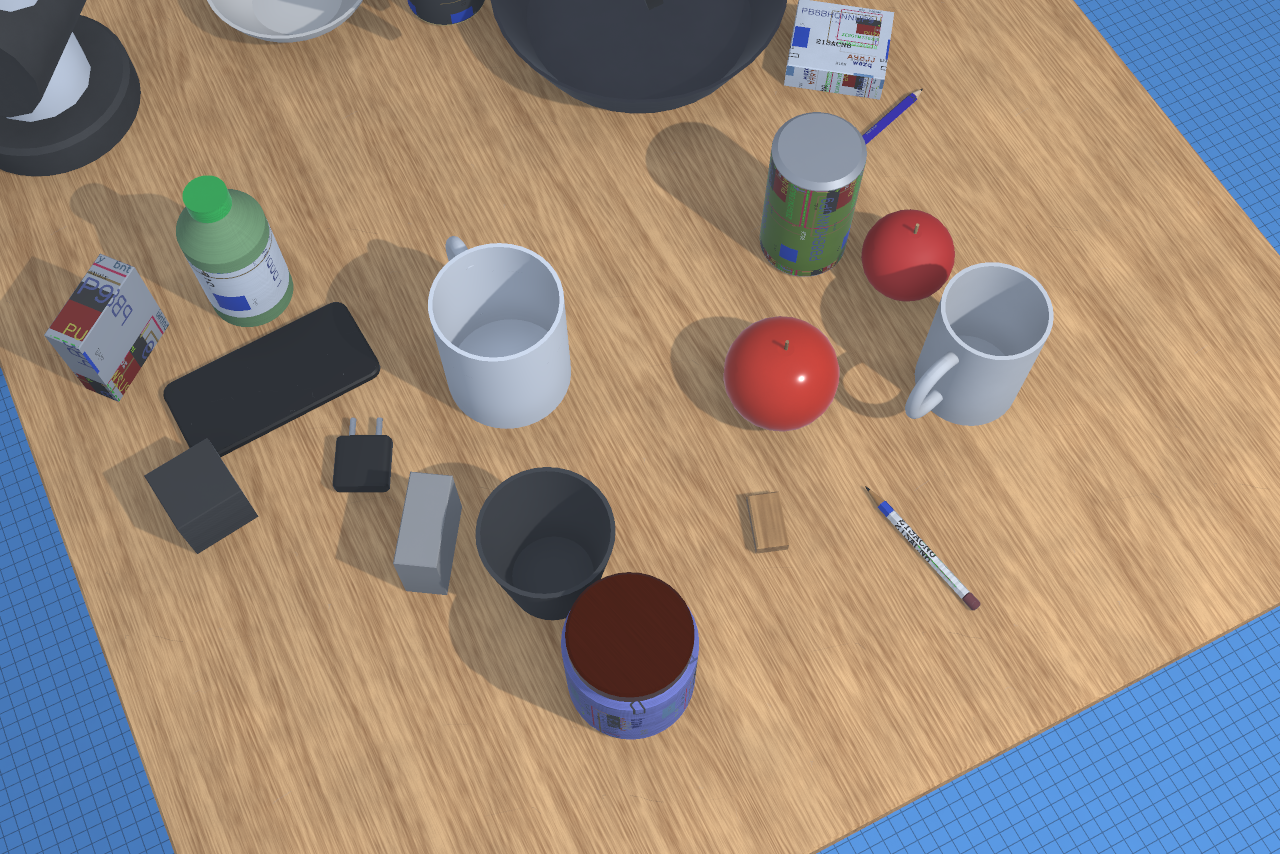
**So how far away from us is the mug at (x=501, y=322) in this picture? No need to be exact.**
That's 107 centimetres.

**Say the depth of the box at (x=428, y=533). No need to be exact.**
It's 94 centimetres away.

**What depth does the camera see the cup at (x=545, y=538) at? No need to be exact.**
I'd estimate 100 centimetres.

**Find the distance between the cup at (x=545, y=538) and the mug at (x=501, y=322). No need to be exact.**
That's roughly 17 centimetres.

